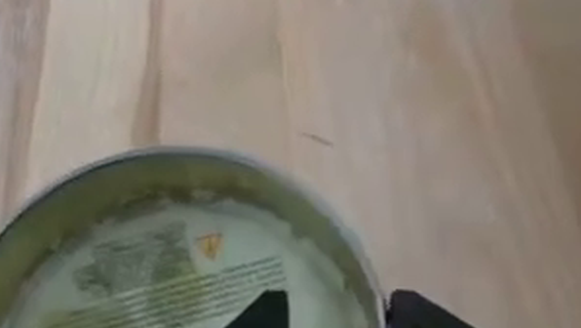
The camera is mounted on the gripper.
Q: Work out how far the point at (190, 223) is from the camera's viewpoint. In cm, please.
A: 12.9 cm
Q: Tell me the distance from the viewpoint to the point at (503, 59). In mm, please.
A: 245 mm
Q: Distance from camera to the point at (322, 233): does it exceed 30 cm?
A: no
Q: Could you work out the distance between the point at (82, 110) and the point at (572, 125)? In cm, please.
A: 17.8 cm
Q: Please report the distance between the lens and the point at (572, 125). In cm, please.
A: 22.8 cm
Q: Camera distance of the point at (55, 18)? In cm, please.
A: 26.1 cm
